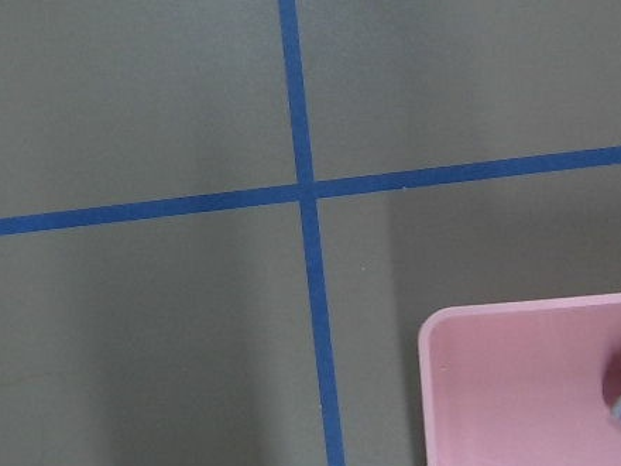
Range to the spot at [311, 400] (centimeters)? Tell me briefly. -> The camera sees the spot at [311, 400] at a depth of 37.4 cm.
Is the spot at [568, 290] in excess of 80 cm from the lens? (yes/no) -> no
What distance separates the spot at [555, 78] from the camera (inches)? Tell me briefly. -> The camera is separated from the spot at [555, 78] by 15.0 in.
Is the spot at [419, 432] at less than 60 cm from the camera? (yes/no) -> yes
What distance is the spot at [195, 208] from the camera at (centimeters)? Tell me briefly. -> The distance from the camera to the spot at [195, 208] is 38.7 cm.
